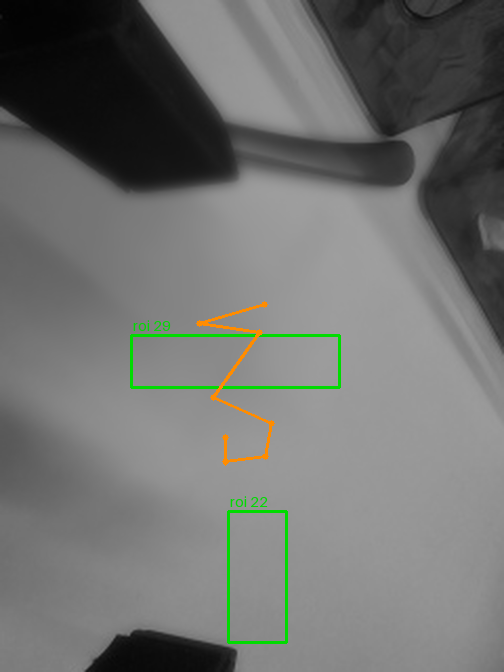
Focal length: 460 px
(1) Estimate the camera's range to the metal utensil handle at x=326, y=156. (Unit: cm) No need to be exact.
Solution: 17
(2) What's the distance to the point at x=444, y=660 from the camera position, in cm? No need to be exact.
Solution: 25
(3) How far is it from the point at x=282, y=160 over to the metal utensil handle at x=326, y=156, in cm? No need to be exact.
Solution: 2
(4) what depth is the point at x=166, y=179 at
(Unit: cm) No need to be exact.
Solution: 8
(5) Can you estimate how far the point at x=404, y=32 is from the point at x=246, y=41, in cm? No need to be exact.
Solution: 5
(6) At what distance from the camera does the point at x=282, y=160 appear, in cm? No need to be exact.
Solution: 16
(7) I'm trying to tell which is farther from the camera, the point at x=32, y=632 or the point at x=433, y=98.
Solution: point at x=433, y=98
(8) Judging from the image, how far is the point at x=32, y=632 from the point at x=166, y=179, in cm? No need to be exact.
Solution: 12
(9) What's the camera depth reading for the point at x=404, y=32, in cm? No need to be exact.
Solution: 16
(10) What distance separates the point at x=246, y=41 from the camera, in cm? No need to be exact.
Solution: 16
